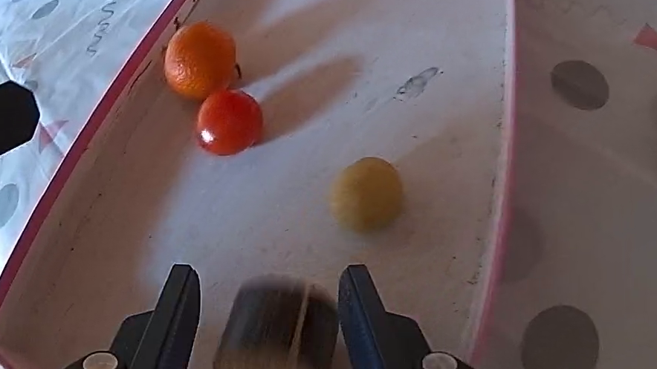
In a mirrored copy of the camera image, which side of the small yellow fruit at (367, 194) would the orange at (201, 61) appear on: left or right? Right.
If y increases upward from the bottom of the image, is the y of the orange at (201, 61) minus the y of the red tomato at (231, 122) negative or positive? Positive.
Consider two statements: the red tomato at (231, 122) is to the right of the small yellow fruit at (367, 194), and the red tomato at (231, 122) is to the left of the small yellow fruit at (367, 194). Which statement fails, the first claim or the second claim? The first claim.
